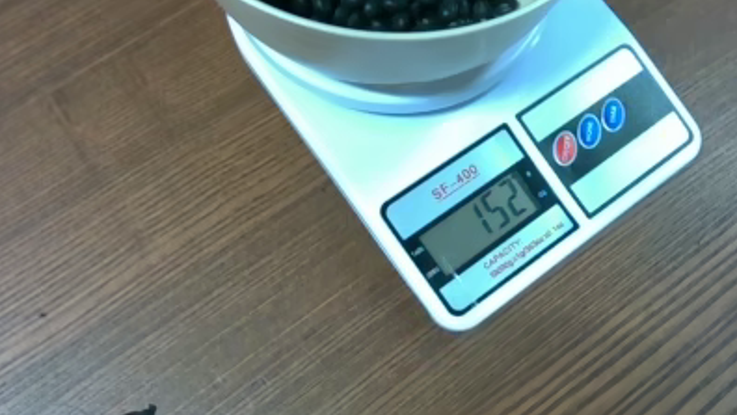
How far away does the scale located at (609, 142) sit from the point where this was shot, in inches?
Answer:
Approximately 10.1 inches.
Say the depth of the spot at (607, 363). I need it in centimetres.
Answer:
24.8 centimetres.
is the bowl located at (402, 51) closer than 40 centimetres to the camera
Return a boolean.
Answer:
True
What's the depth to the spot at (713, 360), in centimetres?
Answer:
Close to 24.7 centimetres.
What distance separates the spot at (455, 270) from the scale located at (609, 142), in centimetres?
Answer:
About 9.1 centimetres.
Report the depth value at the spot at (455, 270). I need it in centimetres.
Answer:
About 24.3 centimetres.
